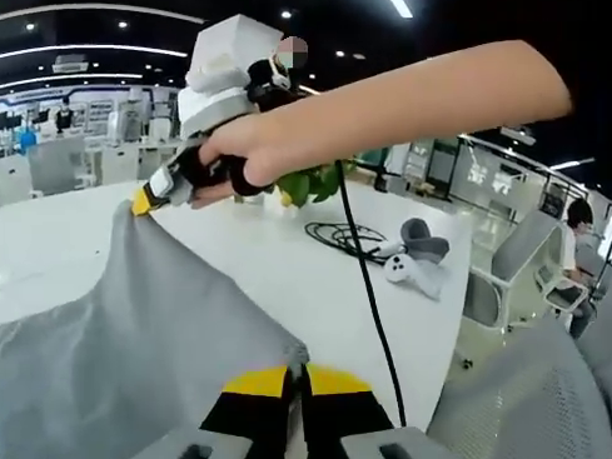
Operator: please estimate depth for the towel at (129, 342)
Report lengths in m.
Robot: 0.22
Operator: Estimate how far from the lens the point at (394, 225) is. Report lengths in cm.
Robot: 96
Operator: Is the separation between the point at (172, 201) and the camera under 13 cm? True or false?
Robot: false
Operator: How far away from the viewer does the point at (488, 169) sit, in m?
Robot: 4.99
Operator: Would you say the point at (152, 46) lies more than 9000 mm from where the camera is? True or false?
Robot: false
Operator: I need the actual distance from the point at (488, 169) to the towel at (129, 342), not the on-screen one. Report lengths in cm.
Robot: 669
